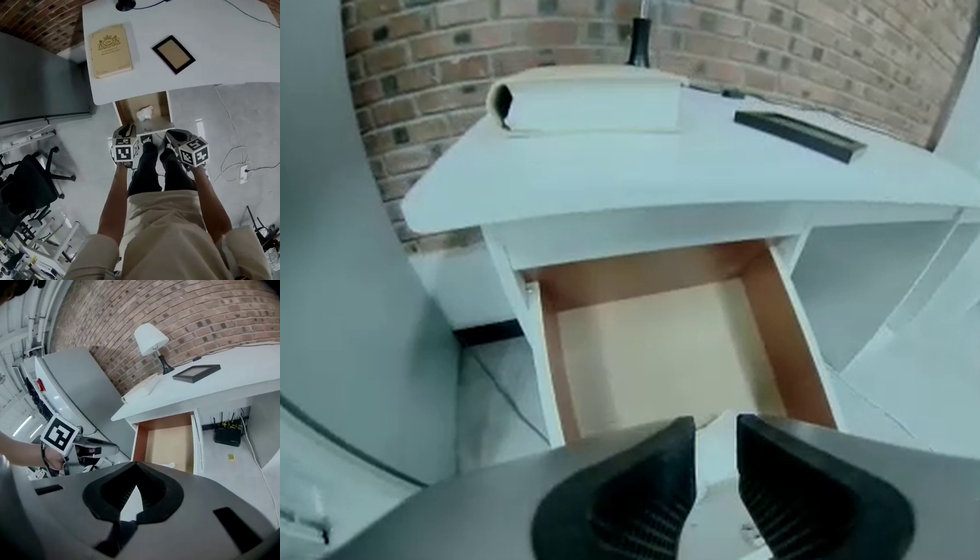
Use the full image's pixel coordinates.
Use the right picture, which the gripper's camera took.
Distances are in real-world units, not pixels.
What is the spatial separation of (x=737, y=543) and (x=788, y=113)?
79.1 cm

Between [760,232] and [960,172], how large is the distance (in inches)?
32.40

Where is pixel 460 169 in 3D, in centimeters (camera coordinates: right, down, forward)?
(-11.5, -7.1, 17.9)

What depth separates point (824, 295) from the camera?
2.726 ft

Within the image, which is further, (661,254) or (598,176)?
(661,254)

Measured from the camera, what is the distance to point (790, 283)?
30.9cm

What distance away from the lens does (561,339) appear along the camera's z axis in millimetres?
367

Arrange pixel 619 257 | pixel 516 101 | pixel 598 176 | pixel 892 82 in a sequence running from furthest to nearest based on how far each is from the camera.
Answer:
pixel 892 82 > pixel 619 257 > pixel 516 101 > pixel 598 176

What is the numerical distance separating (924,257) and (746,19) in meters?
0.765

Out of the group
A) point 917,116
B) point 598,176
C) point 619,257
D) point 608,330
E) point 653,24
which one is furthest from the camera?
point 917,116

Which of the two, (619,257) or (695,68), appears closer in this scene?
(619,257)

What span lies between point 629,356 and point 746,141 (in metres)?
0.289

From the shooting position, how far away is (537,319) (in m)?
0.275

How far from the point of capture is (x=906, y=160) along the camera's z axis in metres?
0.334

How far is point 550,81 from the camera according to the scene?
20.3 centimetres

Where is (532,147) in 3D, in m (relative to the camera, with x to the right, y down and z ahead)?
(-0.076, -0.097, 0.204)

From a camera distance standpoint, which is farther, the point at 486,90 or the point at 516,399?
the point at 516,399

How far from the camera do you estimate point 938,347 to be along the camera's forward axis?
78.3 cm

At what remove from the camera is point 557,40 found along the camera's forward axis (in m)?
0.522

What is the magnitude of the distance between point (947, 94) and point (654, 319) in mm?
1780

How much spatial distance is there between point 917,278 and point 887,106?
80.0cm

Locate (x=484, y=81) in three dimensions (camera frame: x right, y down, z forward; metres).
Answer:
(-0.340, -0.424, 0.547)

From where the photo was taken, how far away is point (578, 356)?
360 mm
